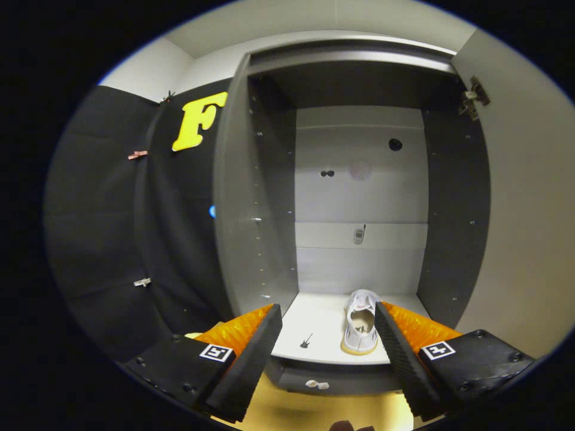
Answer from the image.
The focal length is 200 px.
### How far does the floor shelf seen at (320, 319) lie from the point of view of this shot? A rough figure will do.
37 cm, roughly.

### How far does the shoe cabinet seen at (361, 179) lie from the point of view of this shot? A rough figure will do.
44 cm, roughly.

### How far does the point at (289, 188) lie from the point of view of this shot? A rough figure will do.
46 cm, roughly.

